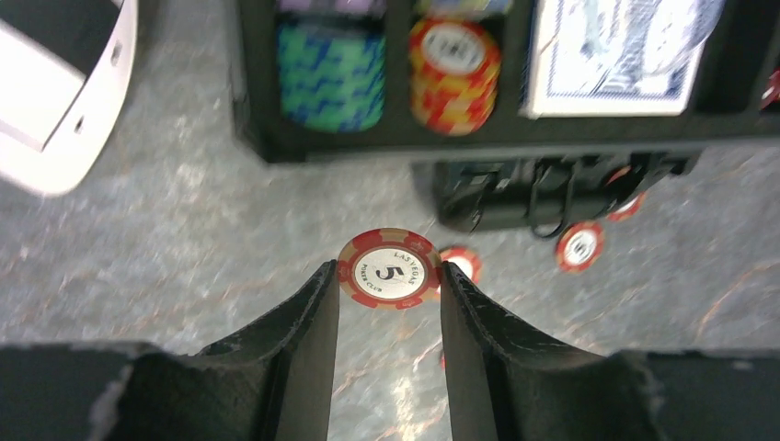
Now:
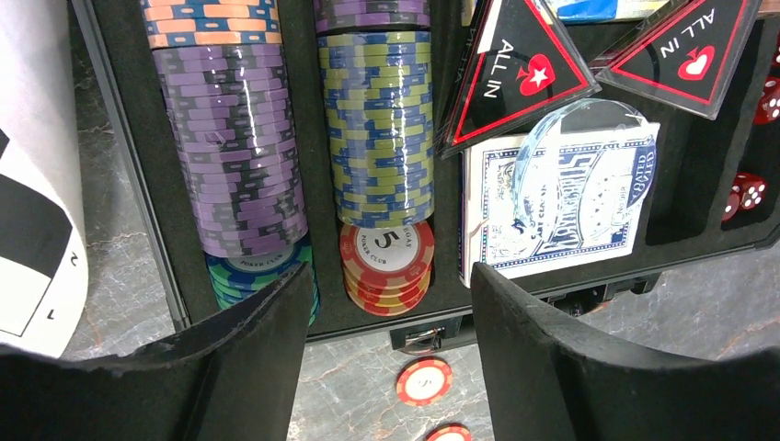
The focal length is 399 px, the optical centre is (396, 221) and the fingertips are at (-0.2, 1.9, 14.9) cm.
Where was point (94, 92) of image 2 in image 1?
out of view
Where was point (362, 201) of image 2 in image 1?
out of view
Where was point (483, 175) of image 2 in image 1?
out of view
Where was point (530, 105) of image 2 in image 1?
out of view
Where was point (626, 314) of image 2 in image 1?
[649, 230]
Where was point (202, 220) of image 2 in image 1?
out of view
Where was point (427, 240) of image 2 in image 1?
[492, 55]
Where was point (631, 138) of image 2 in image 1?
out of view
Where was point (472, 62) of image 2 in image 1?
out of view
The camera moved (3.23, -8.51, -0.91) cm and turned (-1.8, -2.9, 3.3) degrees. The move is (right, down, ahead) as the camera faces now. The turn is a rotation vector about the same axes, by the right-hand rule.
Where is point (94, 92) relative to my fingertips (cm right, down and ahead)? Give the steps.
Match in image 1: out of view, so can't triangulate
Depth ≈ 16.5 cm
Right of the camera ≈ -12.7 cm
Down from the camera ≈ -5.4 cm
From the fingertips = (right, down, depth) - fingertips = (-12.7, -5.4, 16.5) - (-0.2, 1.9, 14.9) = (-12.5, -7.3, 1.6) cm
Between the fingers? no
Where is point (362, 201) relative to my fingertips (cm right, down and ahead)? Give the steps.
Match in image 1: out of view, so can't triangulate
Depth ≈ 14.3 cm
Right of the camera = (x - centre x) * depth / focal length = (362 - 396) * 14.3 / 399 = -1.2 cm
Down from the camera = (y - centre y) * depth / focal length = (201 - 221) * 14.3 / 399 = -0.7 cm
From the fingertips = (right, down, depth) - fingertips = (-1.2, -0.7, 14.3) - (-0.2, 1.9, 14.9) = (-1.0, -2.6, -0.6) cm
Between the fingers? no
